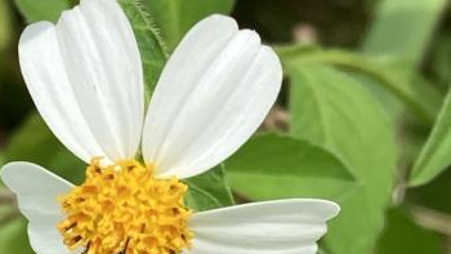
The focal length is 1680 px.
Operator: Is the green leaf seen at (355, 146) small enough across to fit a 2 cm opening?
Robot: yes
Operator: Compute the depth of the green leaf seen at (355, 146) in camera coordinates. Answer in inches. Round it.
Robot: around 5 in
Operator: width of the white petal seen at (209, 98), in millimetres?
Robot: around 6 mm
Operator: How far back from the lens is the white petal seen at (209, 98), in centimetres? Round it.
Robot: around 10 cm
